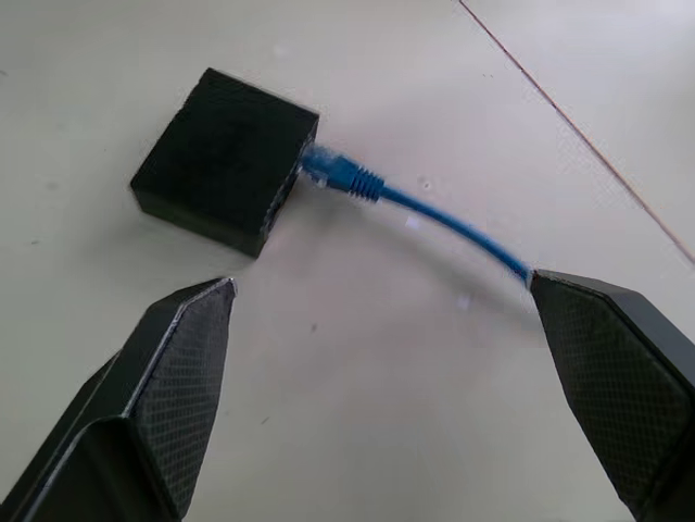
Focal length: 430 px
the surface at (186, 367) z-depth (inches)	2.8
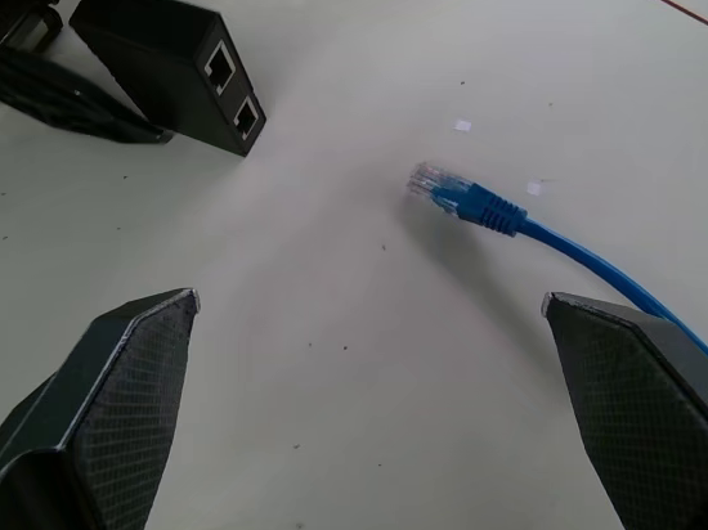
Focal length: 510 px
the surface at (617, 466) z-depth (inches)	3.0
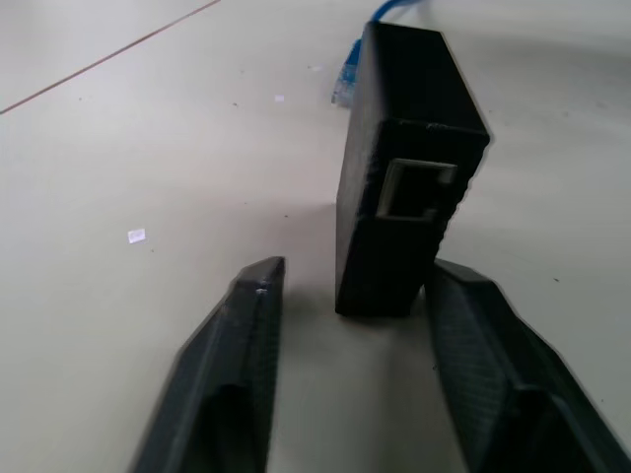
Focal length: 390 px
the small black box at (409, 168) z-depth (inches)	2.8
